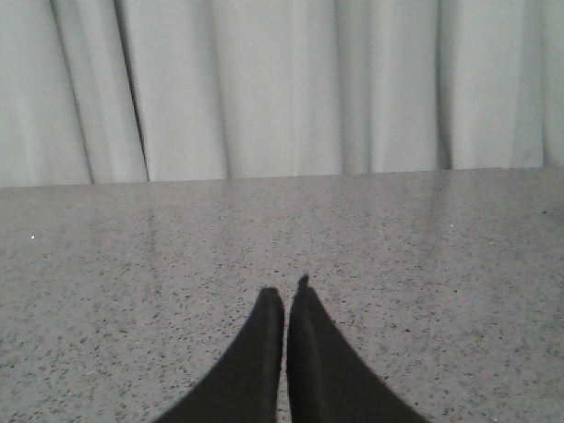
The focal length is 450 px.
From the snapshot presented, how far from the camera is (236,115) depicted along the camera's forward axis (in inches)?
24.06

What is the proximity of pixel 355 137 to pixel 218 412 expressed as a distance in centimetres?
58.8

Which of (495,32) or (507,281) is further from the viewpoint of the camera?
(495,32)

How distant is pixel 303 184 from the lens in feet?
1.896

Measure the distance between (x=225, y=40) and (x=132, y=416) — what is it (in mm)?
474

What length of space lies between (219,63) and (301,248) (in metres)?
0.311

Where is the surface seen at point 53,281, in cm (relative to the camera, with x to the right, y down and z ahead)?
(-17.9, 5.4, 36.4)

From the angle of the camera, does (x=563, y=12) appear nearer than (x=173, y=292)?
No

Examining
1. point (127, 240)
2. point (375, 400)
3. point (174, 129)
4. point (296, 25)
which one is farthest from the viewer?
point (174, 129)

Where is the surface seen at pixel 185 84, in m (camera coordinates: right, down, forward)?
(-0.121, -0.159, 0.564)

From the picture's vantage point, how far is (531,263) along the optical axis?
0.367 meters

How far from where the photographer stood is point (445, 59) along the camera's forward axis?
601 millimetres

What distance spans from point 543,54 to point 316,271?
0.476 meters

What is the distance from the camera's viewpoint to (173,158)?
59.6 cm

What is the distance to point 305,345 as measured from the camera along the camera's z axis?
86mm

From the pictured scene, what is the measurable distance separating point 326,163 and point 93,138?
0.303 m

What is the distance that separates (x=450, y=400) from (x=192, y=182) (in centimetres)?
43.9

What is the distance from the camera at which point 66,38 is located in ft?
1.797

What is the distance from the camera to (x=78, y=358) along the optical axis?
274 mm

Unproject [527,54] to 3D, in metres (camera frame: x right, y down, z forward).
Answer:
(0.315, -0.202, 0.577)

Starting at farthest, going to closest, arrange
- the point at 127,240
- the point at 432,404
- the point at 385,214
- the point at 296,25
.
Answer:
the point at 296,25, the point at 385,214, the point at 127,240, the point at 432,404

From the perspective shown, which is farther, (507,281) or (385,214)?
(385,214)

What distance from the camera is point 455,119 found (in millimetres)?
616
